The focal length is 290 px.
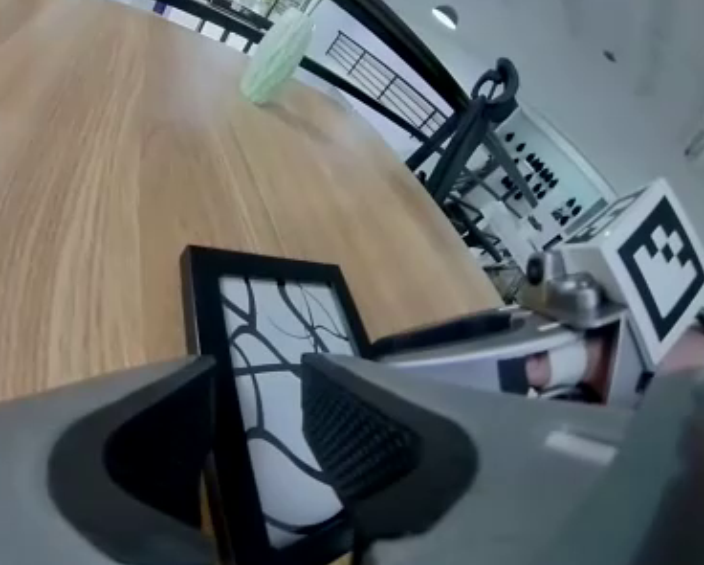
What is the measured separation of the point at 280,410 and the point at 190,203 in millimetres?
131

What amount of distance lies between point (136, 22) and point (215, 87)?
7.41 inches

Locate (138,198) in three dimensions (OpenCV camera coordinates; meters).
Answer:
(-0.120, -0.045, 0.130)

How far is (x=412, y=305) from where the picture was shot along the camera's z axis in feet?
0.95

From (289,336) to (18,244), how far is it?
0.14 metres

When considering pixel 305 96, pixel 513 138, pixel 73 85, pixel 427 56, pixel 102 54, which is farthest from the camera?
pixel 513 138

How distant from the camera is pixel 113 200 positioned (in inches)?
4.60

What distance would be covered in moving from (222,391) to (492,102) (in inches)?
39.49

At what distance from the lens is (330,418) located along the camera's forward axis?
92 millimetres

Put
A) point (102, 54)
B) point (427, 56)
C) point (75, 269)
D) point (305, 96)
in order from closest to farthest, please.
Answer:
point (75, 269)
point (102, 54)
point (305, 96)
point (427, 56)

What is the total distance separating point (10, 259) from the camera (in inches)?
2.64

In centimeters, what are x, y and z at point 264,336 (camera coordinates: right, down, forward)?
(-4.2, 2.8, 14.2)

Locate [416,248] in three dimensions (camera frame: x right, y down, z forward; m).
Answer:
(0.083, -0.043, 0.383)

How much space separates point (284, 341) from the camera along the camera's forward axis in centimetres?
15.0

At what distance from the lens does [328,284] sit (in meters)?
0.20

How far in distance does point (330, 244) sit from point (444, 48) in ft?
23.74

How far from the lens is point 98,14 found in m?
0.17

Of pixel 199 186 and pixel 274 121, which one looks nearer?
pixel 199 186

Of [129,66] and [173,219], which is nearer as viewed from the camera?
[173,219]

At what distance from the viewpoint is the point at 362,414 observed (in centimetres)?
8.0

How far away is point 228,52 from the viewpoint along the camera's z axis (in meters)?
0.36

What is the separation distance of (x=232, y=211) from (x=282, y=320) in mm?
86
